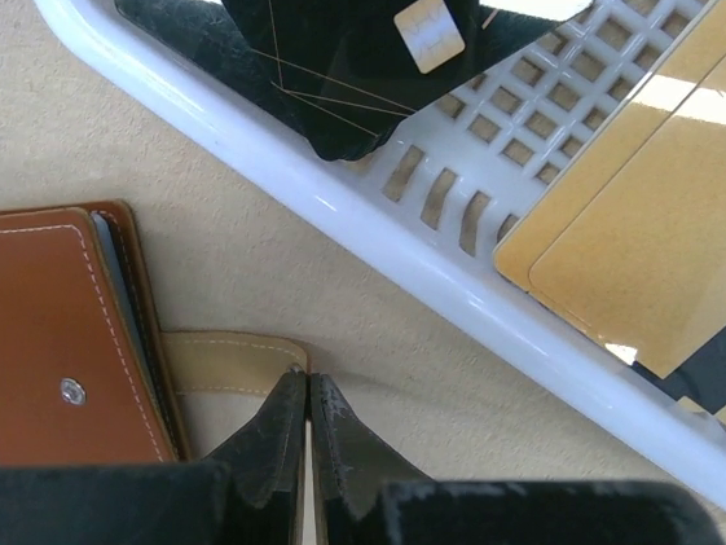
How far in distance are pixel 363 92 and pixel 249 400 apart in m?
0.10

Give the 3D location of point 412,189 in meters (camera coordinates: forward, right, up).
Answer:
(0.127, 0.011, 0.018)

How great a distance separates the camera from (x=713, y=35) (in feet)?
0.31

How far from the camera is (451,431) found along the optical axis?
165 mm

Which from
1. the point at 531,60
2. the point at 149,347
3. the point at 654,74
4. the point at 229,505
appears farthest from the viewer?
the point at 149,347

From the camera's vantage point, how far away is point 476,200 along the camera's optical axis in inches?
5.50

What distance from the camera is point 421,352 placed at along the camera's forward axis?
0.16m

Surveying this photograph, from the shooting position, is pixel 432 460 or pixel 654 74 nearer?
pixel 654 74

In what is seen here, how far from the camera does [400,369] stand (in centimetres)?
16.0

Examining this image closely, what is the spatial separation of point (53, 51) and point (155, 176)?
0.134 ft

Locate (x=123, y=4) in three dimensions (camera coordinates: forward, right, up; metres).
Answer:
(0.101, -0.044, 0.049)

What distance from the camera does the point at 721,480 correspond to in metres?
0.11

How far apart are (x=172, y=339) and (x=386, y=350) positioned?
0.208 feet

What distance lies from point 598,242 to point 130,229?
117 millimetres

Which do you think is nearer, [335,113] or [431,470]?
[335,113]

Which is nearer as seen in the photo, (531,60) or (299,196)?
(299,196)

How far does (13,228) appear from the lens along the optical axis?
135mm

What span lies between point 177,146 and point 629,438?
0.408 ft

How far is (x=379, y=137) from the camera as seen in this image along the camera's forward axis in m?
0.11

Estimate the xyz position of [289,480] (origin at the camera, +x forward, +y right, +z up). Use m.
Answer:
(0.076, -0.010, -0.029)

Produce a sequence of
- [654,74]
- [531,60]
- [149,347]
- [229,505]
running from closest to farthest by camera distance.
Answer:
[229,505] → [654,74] → [531,60] → [149,347]

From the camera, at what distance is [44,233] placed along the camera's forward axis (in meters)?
0.13

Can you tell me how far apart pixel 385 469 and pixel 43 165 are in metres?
0.13
